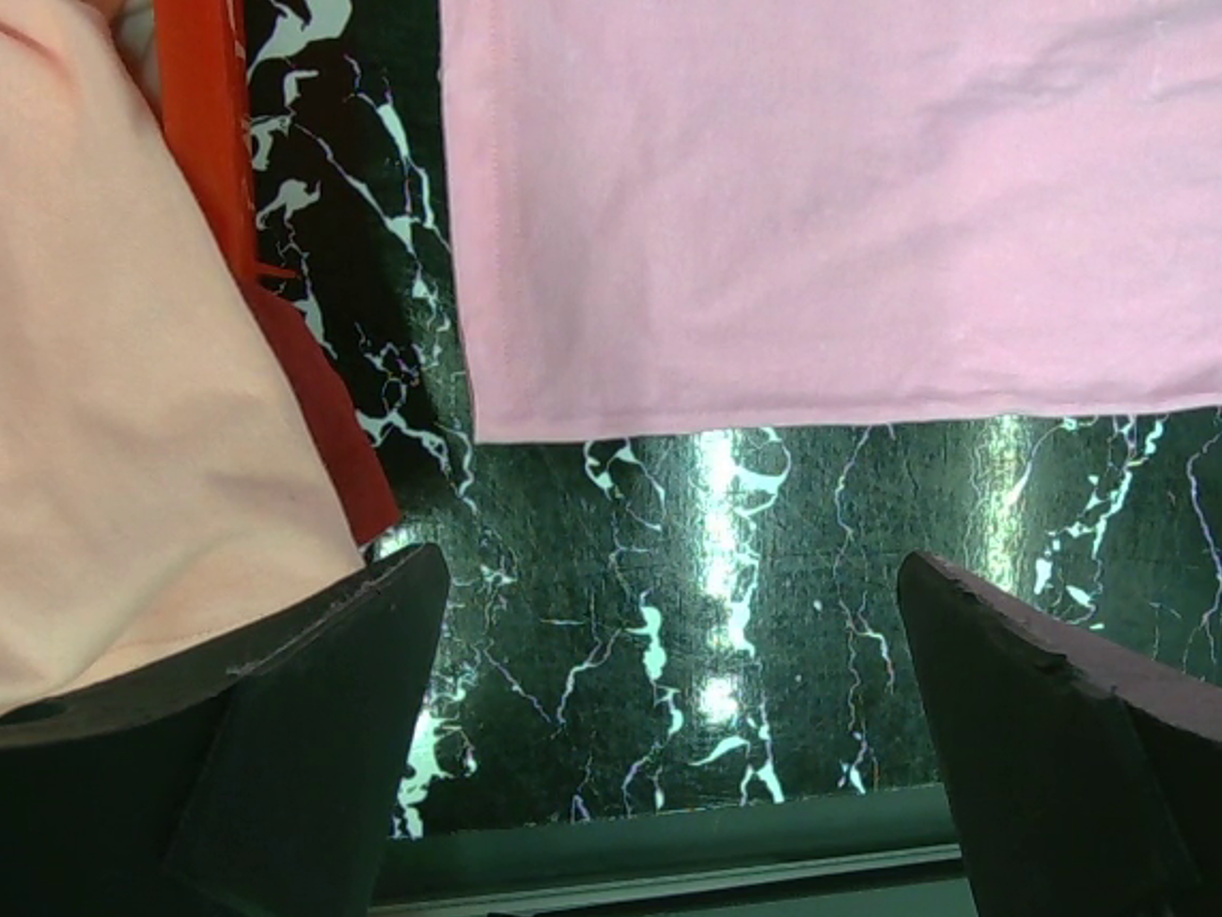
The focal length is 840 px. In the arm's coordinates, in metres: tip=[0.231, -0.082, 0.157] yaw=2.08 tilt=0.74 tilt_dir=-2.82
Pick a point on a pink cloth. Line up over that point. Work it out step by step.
Pink cloth: at (776, 184)
Going straight down, the gripper lands at: (605, 459)
Error right in the image ≈ 0.058 m
Error up in the image ≈ 0.094 m
Image right, in the arm's axes = (cos(yaw), sin(yaw)) = (cos(2.08), sin(2.08)) = (-0.487, 0.873)
Image up, in the arm's axes = (-sin(yaw), cos(yaw)) = (-0.873, -0.487)
Move = error right * image right + error up * image up = 0.058 * (-0.487, 0.873) + 0.094 * (-0.873, -0.487) = (-0.110, 0.005) m
Target = tip + move = (0.231, -0.082) + (-0.110, 0.005) = (0.121, -0.077) m
Distance to move = sqrt((-0.110)^2 + 0.005^2) = 0.110 m
Already lined up (within 0.02 m)? 0.110 >= 0.02, so no
